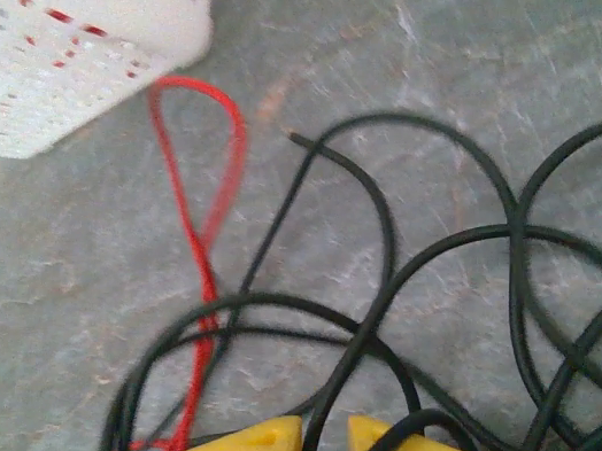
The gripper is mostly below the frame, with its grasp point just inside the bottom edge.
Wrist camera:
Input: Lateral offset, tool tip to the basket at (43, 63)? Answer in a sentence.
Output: For the fingers to line up with the basket, the hand should shift 125mm left.
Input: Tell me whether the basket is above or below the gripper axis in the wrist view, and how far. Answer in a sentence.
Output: To line the gripper up with the basket in its own frame, it must move 68mm up.
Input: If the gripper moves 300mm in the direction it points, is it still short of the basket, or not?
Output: No.
